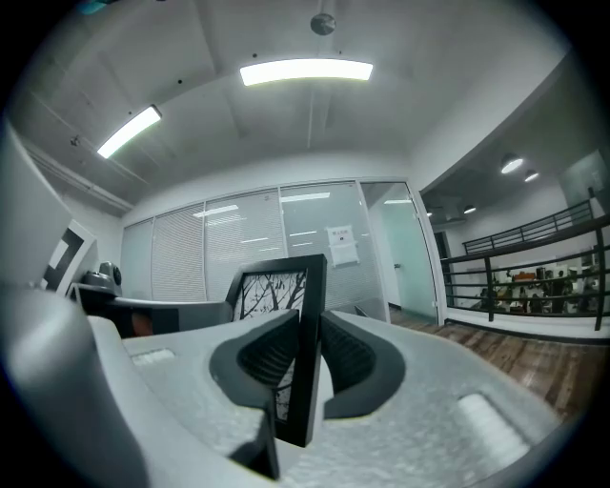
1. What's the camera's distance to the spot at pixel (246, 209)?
73.4 inches
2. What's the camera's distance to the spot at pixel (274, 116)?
74.6 inches
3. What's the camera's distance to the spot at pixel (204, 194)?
74.5 inches
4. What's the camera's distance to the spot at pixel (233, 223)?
71.5 inches
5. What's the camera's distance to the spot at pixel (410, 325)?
80.2 inches
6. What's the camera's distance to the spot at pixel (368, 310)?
65.2 inches
